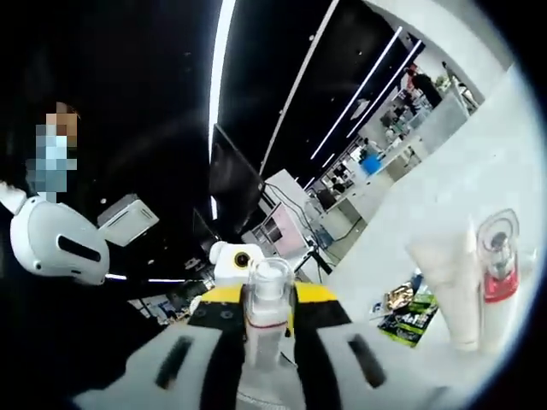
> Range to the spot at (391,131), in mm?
about 3948 mm
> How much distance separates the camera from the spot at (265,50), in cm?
about 166.5 cm
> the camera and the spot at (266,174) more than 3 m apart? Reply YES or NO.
YES
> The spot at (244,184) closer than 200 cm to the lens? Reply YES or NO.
YES
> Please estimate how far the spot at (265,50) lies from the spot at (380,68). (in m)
about 3.806 m
